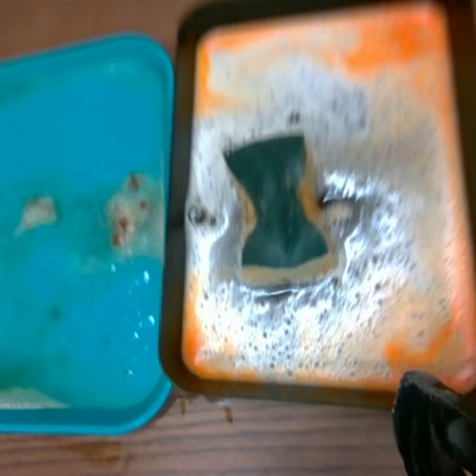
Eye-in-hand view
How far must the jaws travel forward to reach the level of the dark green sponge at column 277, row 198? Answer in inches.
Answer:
7.2in.
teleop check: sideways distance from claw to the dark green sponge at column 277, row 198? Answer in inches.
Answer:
Right 2.2in.
